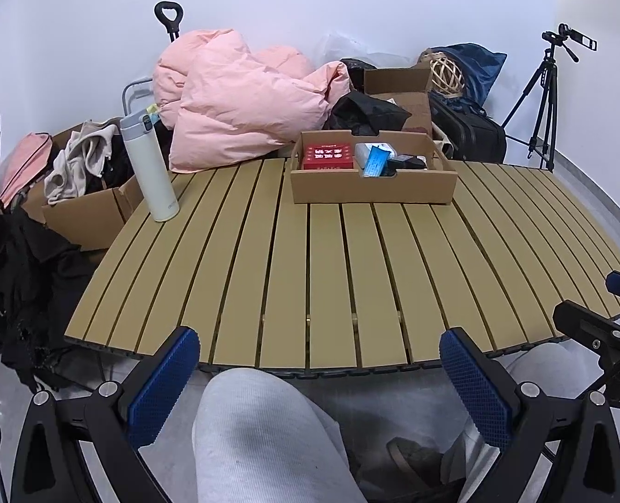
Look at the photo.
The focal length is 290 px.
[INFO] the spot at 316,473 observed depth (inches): 6.6
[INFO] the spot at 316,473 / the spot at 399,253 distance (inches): 12.5
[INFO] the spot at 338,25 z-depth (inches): 31.4
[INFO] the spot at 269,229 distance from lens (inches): 18.4
